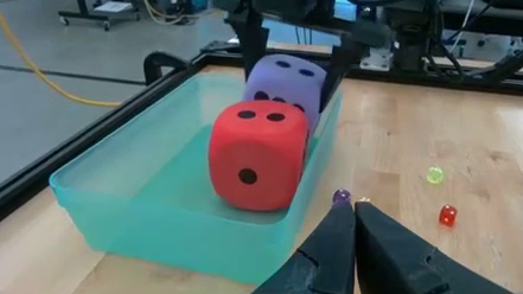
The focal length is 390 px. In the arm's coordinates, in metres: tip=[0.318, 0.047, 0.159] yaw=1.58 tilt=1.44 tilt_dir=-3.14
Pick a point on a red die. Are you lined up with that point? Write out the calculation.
Red die: pixel (259, 155)
Where the gripper would land if lowered straight down: below the picture
Error right in the picture: about -0.053 m
Error up in the picture: about 0.182 m
Picture right, in the arm's axes = (cos(yaw), sin(yaw)) = (cos(1.58), sin(1.58)) = (-0.009, 1.000)
Picture up, in the arm's axes = (-sin(yaw), cos(yaw)) = (-1.000, -0.009)
Move = error right * picture right + error up * picture up = -0.053 * (-0.009, 1.000) + 0.182 * (-1.000, -0.009) = (-0.182, -0.055) m
New position = tip + move = (0.318, 0.047) + (-0.182, -0.055) = (0.136, -0.008) m
Distance to move = sqrt((-0.182)^2 + (-0.055)^2) = 0.190 m
Lined up (within 0.02 m)? 0.190 >= 0.02, so no
